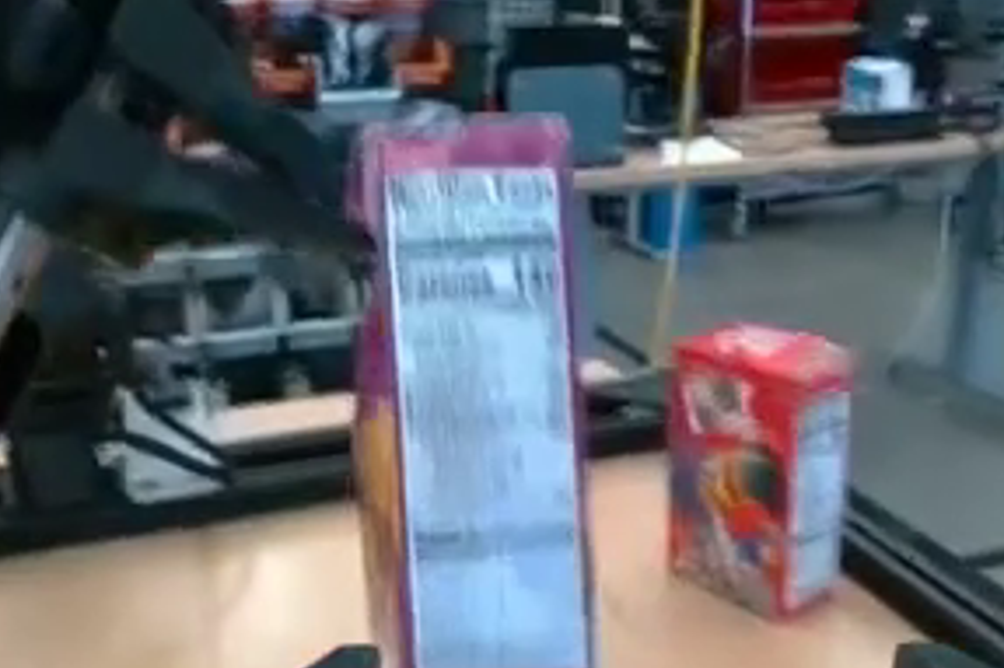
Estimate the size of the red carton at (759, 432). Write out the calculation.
True span: about 12.8 cm
Endpoints: (759, 327), (759, 610)
Apparent span = 610 - 327 = 283 px
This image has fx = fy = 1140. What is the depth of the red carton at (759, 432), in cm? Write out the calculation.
Distance = focal length * true span / apparent span = 1140 * 12.8 / 283 = 51.6 cm
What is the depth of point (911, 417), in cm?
304.4
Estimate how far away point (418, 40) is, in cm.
214.8
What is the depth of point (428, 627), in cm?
23.3
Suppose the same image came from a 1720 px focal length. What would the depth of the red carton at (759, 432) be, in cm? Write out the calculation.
Distance = focal length * true span / apparent span = 1720 * 12.8 / 283 = 77.8 cm
